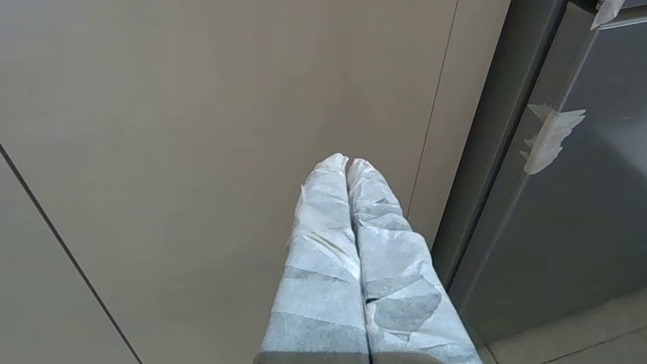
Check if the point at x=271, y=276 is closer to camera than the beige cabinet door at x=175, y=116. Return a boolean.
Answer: False
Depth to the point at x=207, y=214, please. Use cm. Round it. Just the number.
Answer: 51
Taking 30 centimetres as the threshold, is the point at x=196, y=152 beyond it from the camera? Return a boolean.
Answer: True
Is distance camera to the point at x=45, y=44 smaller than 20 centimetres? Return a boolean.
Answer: False
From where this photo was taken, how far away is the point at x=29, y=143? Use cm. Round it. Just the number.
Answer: 38
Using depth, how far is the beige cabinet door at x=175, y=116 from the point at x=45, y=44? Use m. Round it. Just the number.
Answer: 0.12
